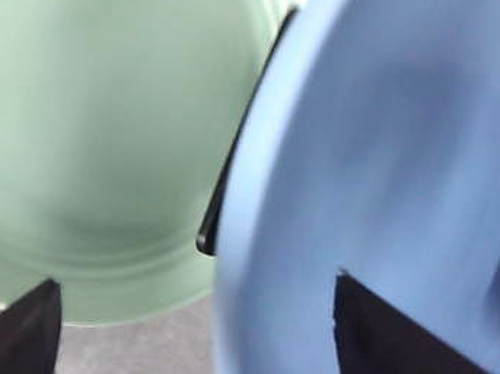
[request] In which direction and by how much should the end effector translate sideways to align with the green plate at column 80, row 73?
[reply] Compared with the fingertips, the green plate at column 80, row 73 sits off to the side by 4.6 centimeters left.
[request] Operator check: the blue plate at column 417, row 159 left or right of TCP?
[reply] Aligning the TCP with the blue plate at column 417, row 159 requires a shift to the right.
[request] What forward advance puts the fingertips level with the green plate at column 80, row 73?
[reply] The forward distance from the fingertips along the gripper's pointing direction to the green plate at column 80, row 73 is 15.0 centimeters.
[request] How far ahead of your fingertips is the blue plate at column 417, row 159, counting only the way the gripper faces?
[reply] The blue plate at column 417, row 159 lies ahead of the gripper tips, along the gripper axis, by 6.8 centimeters.
